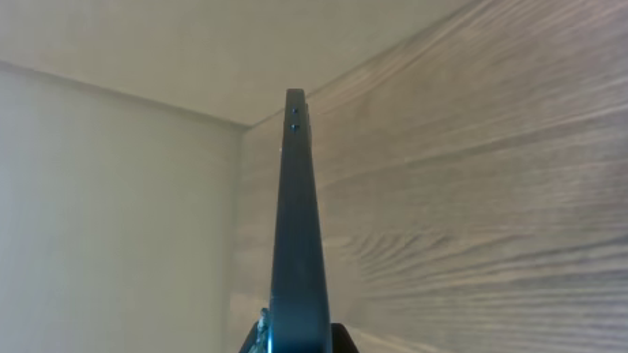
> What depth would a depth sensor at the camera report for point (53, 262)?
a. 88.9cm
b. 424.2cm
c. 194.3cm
a
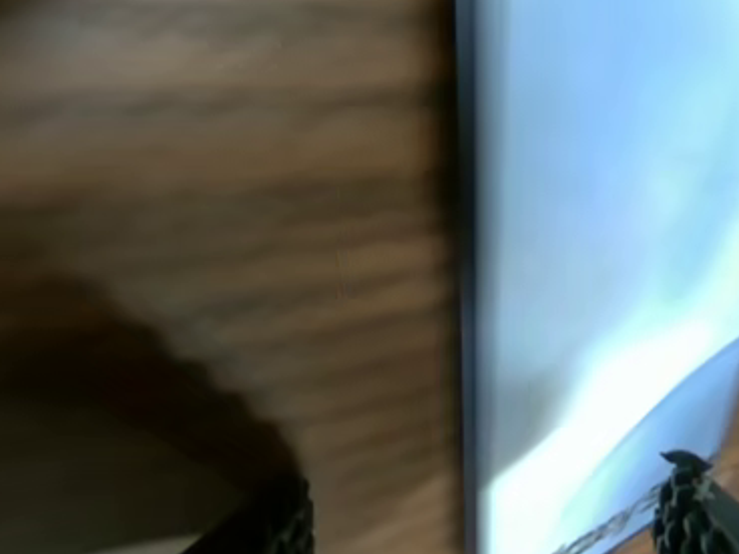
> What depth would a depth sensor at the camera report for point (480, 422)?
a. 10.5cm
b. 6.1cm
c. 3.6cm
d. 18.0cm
a
